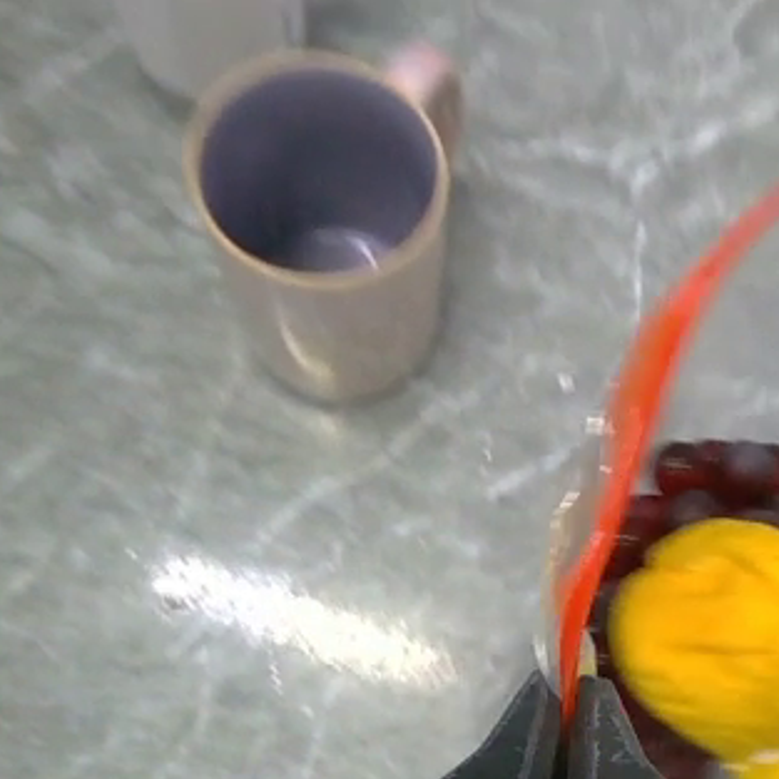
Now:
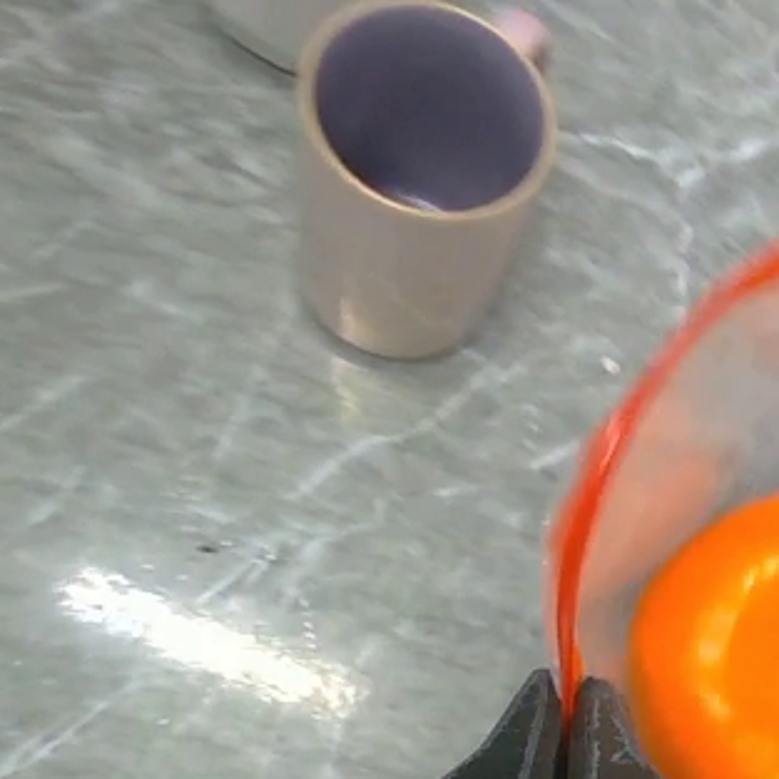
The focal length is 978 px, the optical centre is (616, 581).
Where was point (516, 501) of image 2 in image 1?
[473, 531]
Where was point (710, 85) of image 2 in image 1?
[663, 73]
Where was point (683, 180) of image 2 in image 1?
[636, 178]
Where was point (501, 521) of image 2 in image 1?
[460, 552]
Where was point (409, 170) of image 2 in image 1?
[338, 213]
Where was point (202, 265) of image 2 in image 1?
[154, 326]
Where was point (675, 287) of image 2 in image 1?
[631, 292]
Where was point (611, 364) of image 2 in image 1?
[566, 381]
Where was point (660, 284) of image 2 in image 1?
[615, 292]
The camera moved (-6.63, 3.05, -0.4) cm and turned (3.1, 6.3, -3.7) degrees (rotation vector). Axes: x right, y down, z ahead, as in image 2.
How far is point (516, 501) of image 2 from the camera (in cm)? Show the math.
Match in image 1: (473, 531)
Lens distortion: small
With the camera's turn undone = (473, 531) rotated by (-3.1, -6.3, 3.7) degrees = (363, 571)
Parallax in x = 363 − 516 = -153 px
Pixels from centre = 363 − 616 = -253 px
Depth = (focal length × move right − pixels from centre × move ahead) / parallax = (978 × (-6.63) − (-253) × (-0.4)) / (-153) = (-6484.14 − 101.2) / (-153) = -6585.34 / (-153) = 43.0 cm
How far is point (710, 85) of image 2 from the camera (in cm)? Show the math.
Match in image 1: (663, 73)
Lens distortion: small
With the camera's turn undone = (663, 73) rotated by (-3.1, -6.3, 3.7) degrees = (586, 139)
Parallax in x = 586 − 710 = -124 px
Pixels from centre = 586 − 616 = -30 px
Depth = (focal length × move right − pixels from centre × move ahead) / parallax = (978 × (-6.63) − (-30) × (-0.4)) / (-124) = (-6484.14 − 12) / (-124) = -6496.14 / (-124) = 52.4 cm
